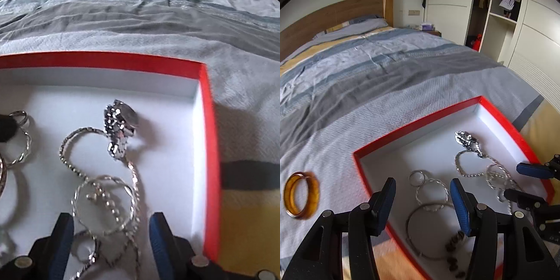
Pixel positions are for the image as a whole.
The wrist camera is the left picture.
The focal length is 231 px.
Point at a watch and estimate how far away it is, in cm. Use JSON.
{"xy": [120, 123], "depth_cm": 16.6}
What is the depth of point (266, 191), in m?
0.133
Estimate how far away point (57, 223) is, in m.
0.105
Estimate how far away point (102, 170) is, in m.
0.158
